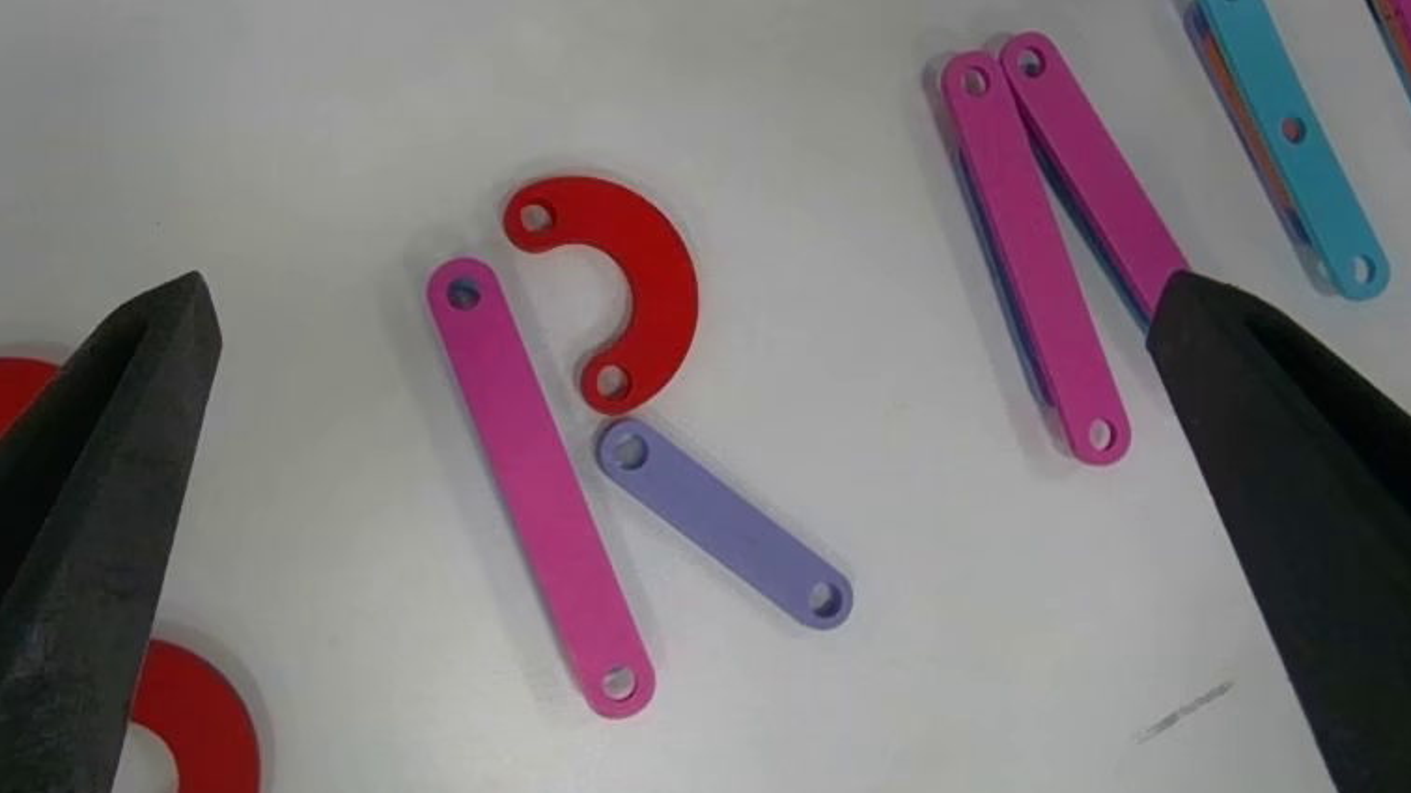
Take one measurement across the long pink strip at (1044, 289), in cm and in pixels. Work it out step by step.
Actual size ≈ 12.9 cm
Edge pixels: (962, 54), (1105, 463)
Size in pixels = √((1105 − 962)² + (463 − 54)²) = 433 px
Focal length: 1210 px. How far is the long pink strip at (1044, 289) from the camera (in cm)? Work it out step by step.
Distance from the camera = focal length × actual size ÷ size in pixels = 1210 × 12.9 ÷ 433 = 36.0 cm
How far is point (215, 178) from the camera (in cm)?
32.5
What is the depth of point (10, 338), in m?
0.312
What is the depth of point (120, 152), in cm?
32.1
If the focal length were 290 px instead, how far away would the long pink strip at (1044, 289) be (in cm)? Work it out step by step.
Distance from the camera = focal length × actual size ÷ size in pixels = 290 × 12.9 ÷ 433 = 8.6 cm
